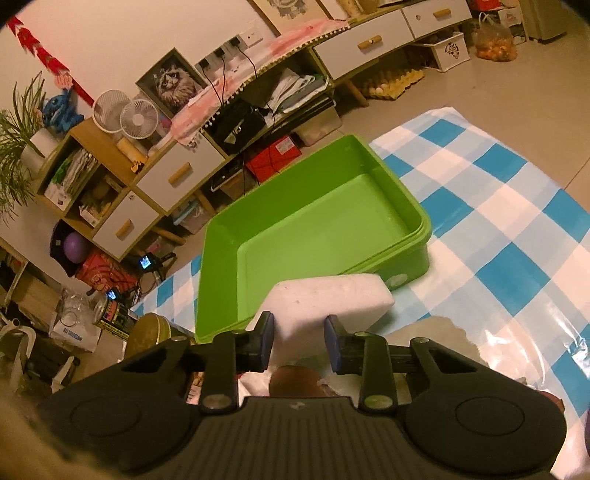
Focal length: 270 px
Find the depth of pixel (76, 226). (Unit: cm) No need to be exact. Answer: About 101 centimeters from the camera.
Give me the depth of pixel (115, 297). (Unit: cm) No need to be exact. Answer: It's roughly 121 centimeters from the lens.
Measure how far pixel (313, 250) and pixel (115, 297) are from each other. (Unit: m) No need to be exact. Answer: Roughly 1.32 meters.
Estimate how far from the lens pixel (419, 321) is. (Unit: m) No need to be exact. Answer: About 0.20 meters.
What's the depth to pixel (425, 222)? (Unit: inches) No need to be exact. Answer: Depth: 8 inches.
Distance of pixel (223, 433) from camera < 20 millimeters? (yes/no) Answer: No
